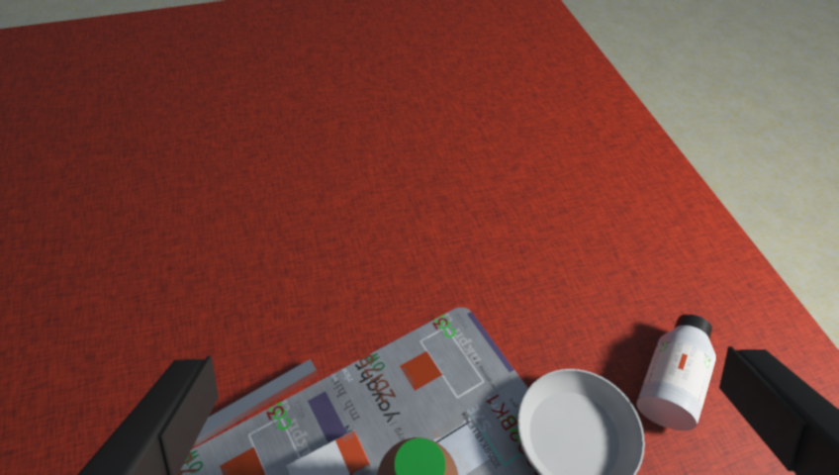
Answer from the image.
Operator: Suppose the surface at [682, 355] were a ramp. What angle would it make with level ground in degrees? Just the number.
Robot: 19
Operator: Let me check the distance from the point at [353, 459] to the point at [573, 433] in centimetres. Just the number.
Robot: 18
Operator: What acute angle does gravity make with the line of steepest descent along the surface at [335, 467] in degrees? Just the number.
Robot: 90
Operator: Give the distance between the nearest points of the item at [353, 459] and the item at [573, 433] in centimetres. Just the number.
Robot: 12
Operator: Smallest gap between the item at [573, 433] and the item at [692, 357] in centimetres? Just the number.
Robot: 1
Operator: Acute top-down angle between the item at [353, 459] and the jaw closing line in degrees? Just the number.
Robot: 27
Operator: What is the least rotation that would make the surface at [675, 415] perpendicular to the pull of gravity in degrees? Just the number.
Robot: 90
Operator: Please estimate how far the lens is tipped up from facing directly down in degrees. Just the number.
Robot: 36
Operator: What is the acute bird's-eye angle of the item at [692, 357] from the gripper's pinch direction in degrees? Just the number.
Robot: 59
